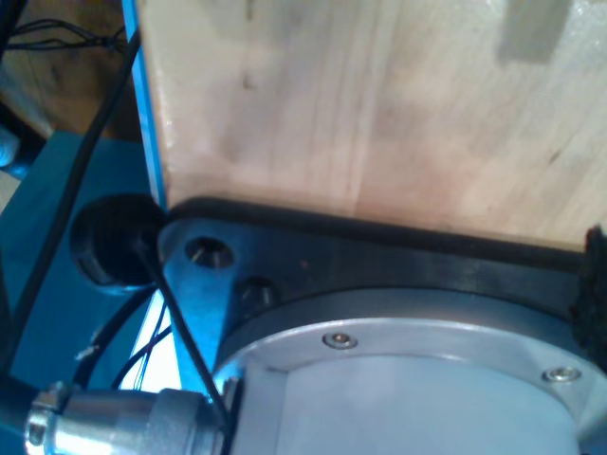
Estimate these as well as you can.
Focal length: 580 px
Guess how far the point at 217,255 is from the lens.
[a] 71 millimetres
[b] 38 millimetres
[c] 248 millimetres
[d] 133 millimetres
d

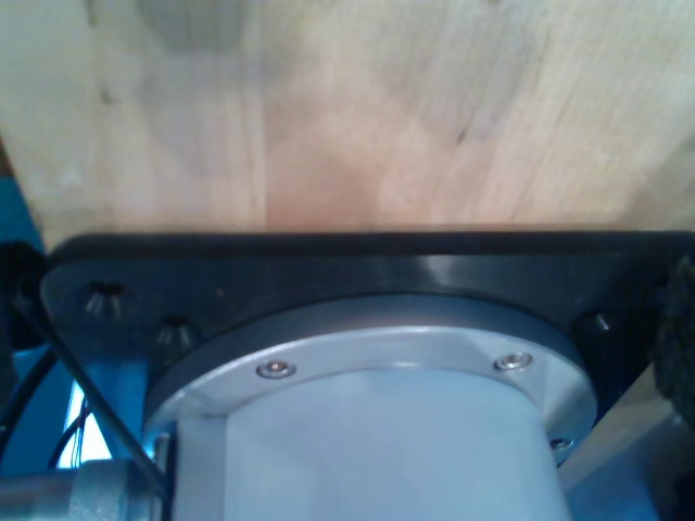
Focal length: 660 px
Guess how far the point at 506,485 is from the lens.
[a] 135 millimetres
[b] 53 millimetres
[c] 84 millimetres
a

